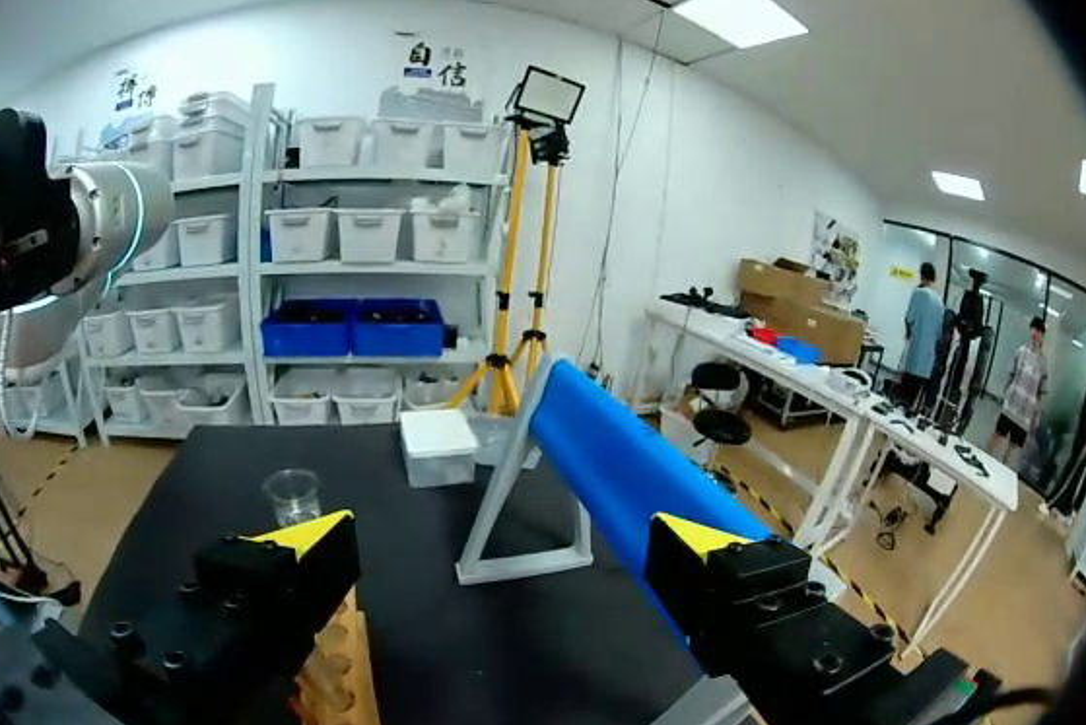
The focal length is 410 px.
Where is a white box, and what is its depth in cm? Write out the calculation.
Location: (440, 440)
Endpoints: (403, 448), (476, 448)
Apparent size = 476 - 403 = 73 px
Actual size ≈ 10.7 cm
Distance from the camera = focal length × actual size / apparent size = 410 × 10.7 / 73 = 60.1 cm
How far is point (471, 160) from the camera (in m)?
1.640
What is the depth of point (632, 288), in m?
2.690
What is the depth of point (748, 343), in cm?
176.0
